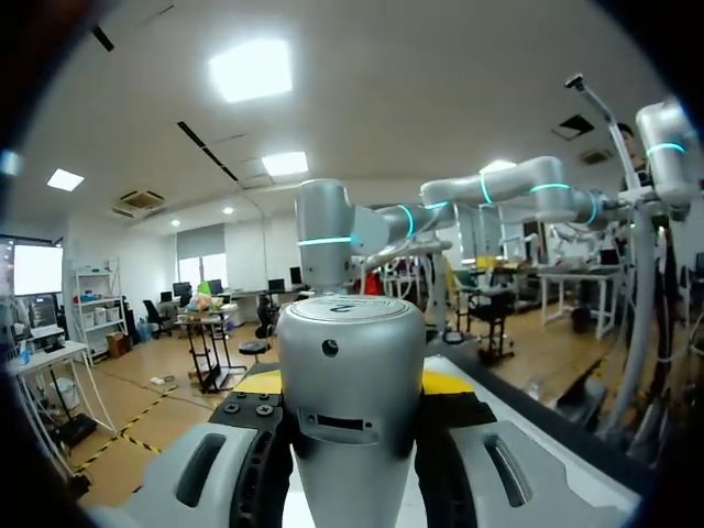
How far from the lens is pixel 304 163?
9.853ft

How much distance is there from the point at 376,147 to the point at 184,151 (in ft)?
8.170

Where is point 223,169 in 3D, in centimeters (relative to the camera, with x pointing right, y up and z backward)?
(-189.3, 144.8, -268.2)

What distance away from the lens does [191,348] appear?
1681 mm

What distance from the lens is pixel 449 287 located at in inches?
99.05

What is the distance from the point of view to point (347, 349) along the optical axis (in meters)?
0.063

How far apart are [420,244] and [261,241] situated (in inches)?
144.46

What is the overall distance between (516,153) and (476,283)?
2471 millimetres

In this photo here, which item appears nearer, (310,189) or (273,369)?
(310,189)

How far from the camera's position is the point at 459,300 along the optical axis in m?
2.499

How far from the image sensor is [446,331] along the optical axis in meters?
2.209

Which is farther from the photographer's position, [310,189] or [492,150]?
[492,150]

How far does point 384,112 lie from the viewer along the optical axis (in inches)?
80.10

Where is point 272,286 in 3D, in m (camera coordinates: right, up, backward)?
(-1.617, -0.277, -4.221)

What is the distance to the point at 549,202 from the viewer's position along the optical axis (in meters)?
0.433

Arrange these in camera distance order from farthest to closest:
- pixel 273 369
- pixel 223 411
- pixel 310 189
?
pixel 273 369 > pixel 310 189 > pixel 223 411

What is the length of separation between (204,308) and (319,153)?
2.394m

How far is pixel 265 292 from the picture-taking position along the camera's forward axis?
13.839 feet

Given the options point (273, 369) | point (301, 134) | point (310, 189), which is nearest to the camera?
point (310, 189)

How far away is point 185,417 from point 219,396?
0.474 meters

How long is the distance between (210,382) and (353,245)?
2.329 metres

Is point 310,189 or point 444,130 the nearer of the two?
point 310,189

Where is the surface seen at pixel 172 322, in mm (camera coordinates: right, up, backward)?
(-4100, -1127, -3867)
